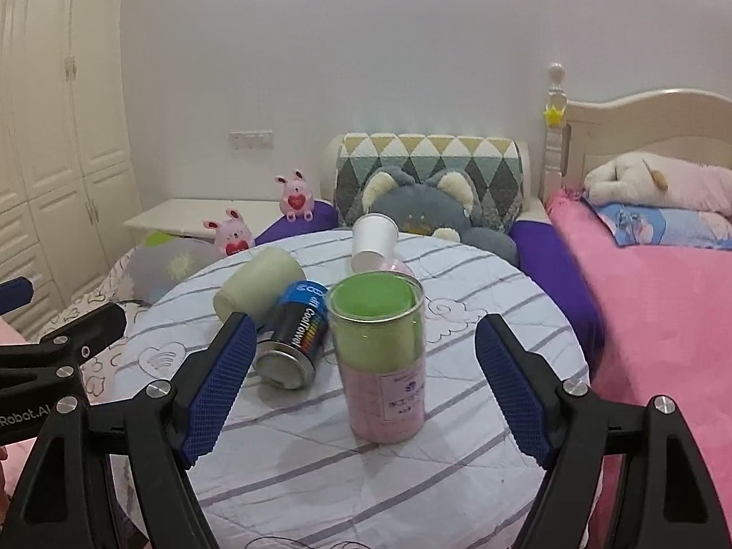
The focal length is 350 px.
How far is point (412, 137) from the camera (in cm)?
126.3
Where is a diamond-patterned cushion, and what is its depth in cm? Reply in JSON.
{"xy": [491, 160], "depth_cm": 113.1}
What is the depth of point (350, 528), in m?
0.174
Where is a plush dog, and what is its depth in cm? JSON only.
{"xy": [441, 206], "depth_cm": 104.1}
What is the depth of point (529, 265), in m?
0.807
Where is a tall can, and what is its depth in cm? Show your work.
Pixel: (371, 385)
Edge pixels: (336, 357), (424, 357)
Span in pixels = 424 − 336 = 88 px
Physical span ≈ 6.0 cm
Distance = focal length × physical span ÷ span in pixels = 350 × 6.0 ÷ 88 = 23.9 cm
